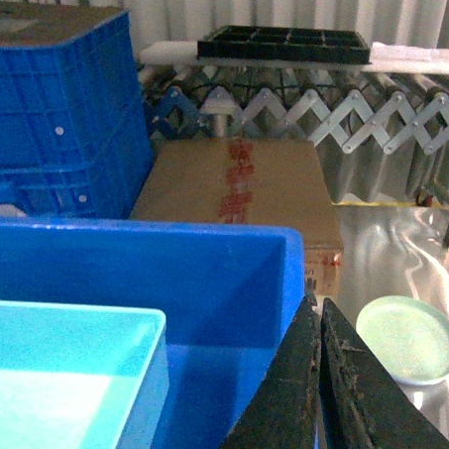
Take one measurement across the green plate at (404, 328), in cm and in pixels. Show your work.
Real size ~ 18.1 cm
Edges: (380, 298), (444, 377)
Size in pixels = sqrt((444 - 380)**2 + (377 - 298)**2) = 102 px
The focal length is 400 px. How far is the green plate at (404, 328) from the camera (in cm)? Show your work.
Distance = focal length * real size / size in pixels = 400 * 18.1 / 102 = 71.0 cm
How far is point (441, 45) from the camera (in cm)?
143.7
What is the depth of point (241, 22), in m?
1.449
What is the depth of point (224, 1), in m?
1.416
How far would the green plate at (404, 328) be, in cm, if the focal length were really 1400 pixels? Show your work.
Distance = focal length * real size / size in pixels = 1400 * 18.1 / 102 = 248.4 cm
